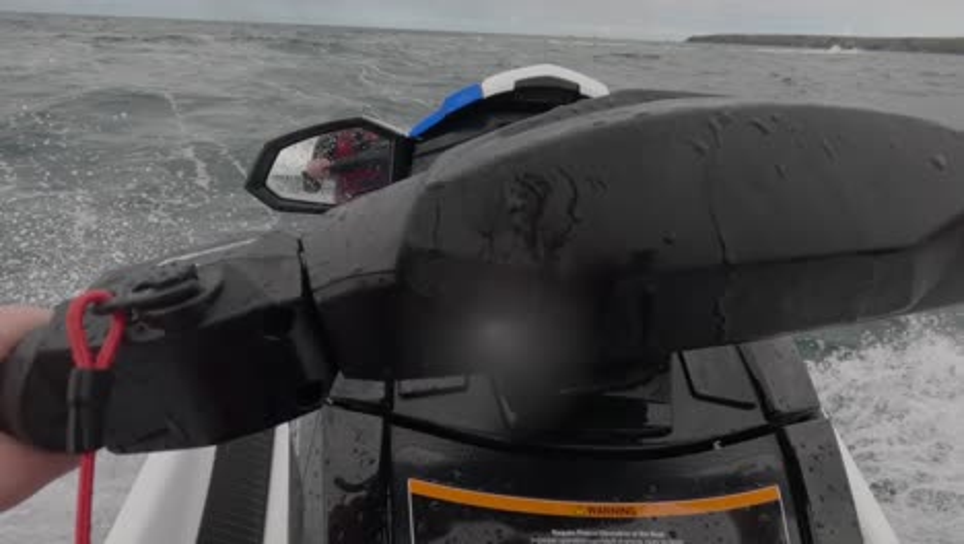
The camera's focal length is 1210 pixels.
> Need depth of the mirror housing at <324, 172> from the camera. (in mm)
1358 millimeters
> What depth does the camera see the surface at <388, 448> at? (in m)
0.983 meters
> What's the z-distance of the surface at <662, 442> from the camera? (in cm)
97.0 centimeters
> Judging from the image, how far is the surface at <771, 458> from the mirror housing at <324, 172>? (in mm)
618 millimeters
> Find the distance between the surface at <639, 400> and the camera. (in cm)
97.7 centimeters
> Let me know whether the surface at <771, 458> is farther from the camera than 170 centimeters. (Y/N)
N
